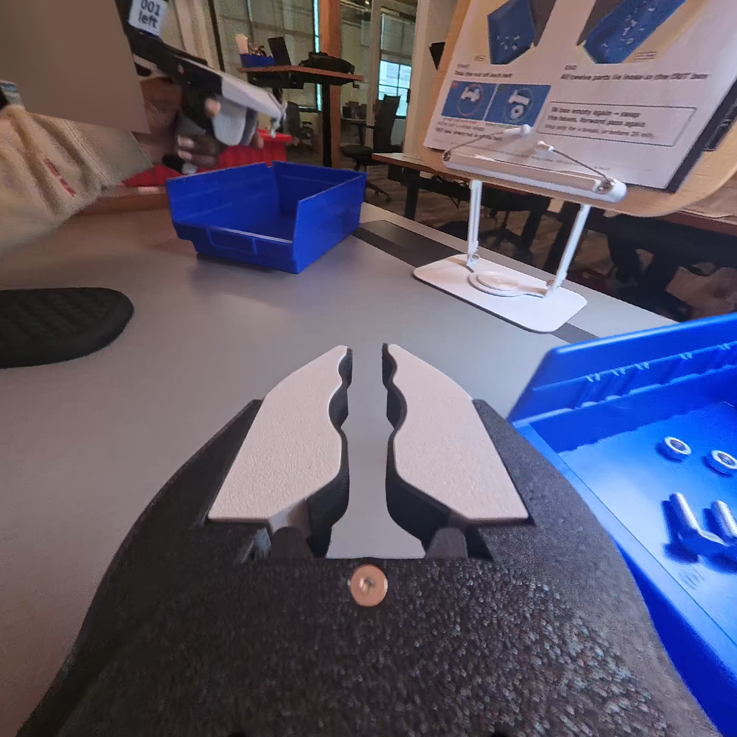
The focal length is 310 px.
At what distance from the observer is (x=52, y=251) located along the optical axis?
47.5cm

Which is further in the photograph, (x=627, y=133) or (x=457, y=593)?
(x=627, y=133)

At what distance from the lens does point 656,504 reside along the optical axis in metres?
0.215

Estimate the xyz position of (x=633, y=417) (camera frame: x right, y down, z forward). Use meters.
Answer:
(0.220, 0.040, 0.256)

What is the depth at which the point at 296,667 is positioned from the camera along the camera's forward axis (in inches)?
1.63

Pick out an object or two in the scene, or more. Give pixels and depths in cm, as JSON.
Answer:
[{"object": "wooden board", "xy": [666, 201], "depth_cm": 28.1}, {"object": "blue bin", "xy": [263, 223], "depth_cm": 64.7}, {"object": "cream sleeve", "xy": [59, 175], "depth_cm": 31.2}, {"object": "white stand", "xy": [502, 291], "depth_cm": 45.3}]

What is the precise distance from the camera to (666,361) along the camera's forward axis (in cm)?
22.0

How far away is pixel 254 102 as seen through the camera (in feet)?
1.017

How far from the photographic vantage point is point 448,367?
12.72 inches

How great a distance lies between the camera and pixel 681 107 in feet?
0.868

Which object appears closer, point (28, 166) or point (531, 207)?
point (28, 166)

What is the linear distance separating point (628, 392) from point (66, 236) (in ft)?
2.627

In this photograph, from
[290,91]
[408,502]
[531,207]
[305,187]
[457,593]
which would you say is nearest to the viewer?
[457,593]

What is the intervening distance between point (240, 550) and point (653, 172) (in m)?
0.418

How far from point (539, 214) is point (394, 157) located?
1018 mm

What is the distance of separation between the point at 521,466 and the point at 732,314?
0.284m

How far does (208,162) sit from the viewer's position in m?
0.367

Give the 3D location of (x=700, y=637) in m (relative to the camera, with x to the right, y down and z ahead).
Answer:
(0.128, 0.104, 0.119)
